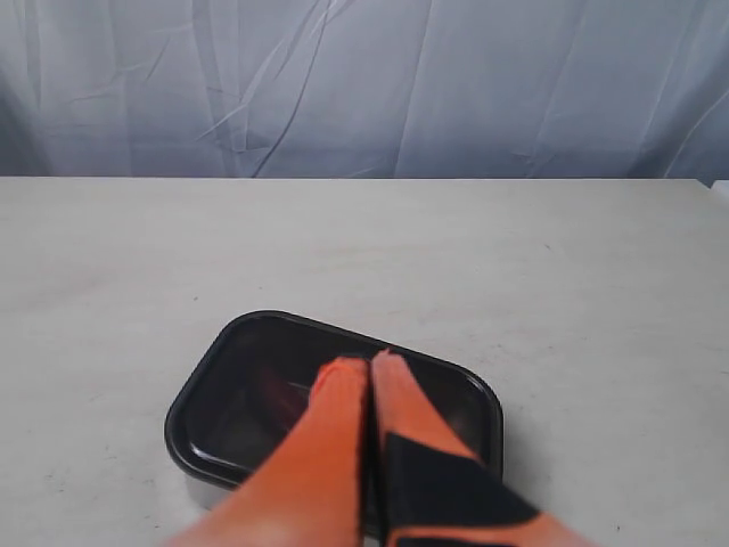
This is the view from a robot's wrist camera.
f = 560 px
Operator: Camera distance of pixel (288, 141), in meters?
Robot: 0.838 m
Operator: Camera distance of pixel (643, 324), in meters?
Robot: 0.659 m
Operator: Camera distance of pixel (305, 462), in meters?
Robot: 0.077 m
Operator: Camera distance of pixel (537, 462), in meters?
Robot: 0.477 m
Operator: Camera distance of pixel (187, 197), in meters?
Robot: 0.696 m
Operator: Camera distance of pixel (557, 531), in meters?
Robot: 0.061 m
